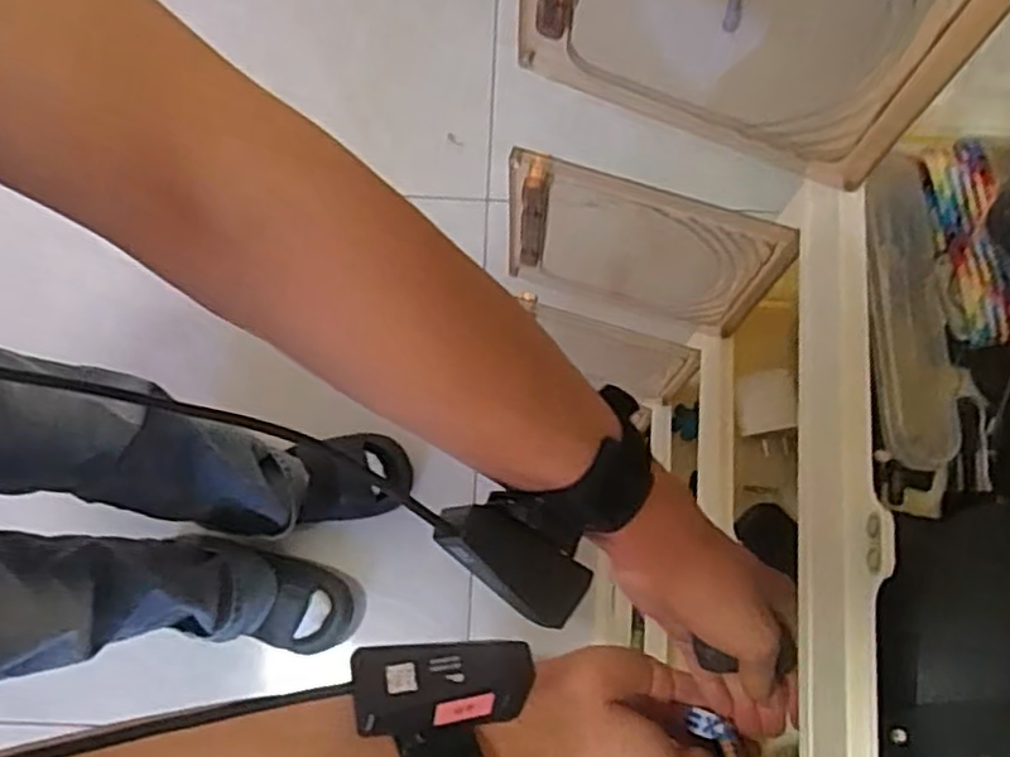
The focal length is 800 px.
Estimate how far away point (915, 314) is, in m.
0.329
